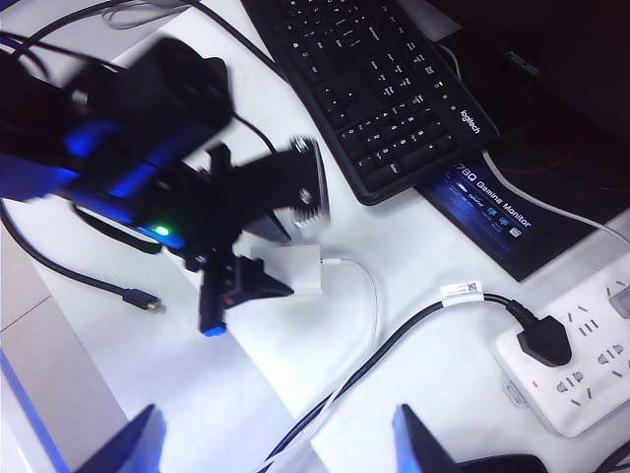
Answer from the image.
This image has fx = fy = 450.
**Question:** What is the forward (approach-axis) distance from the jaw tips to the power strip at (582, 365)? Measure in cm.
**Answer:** 19.7

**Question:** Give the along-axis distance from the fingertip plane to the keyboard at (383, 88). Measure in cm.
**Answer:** 42.3

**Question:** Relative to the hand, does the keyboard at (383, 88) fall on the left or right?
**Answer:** right

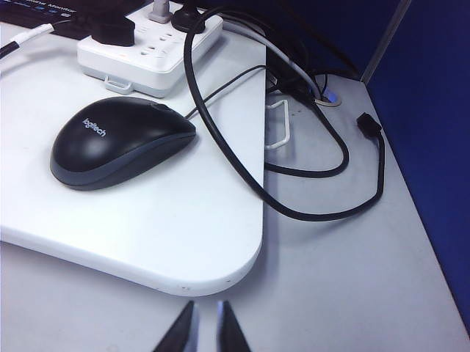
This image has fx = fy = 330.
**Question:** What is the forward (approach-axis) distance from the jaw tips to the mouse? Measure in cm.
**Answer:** 13.1

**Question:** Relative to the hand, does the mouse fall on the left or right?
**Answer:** left

